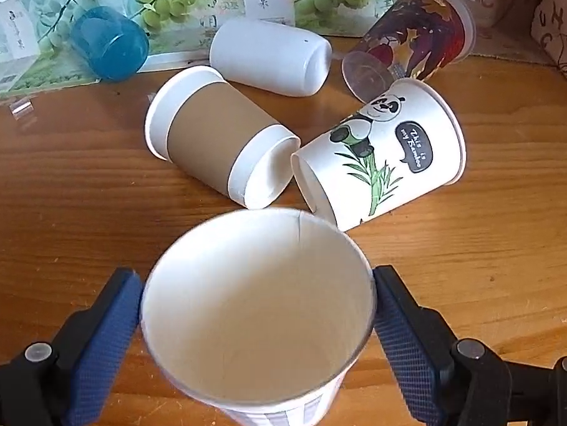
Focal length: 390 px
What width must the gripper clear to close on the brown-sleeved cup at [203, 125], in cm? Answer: approx. 5.7 centimeters
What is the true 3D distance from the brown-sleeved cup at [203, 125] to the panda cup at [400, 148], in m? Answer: approx. 0.110 meters
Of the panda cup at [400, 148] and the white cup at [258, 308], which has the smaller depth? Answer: the white cup
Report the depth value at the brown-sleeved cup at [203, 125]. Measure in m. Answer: approx. 0.221 meters
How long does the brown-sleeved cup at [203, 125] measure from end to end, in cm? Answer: approx. 9.7 centimeters
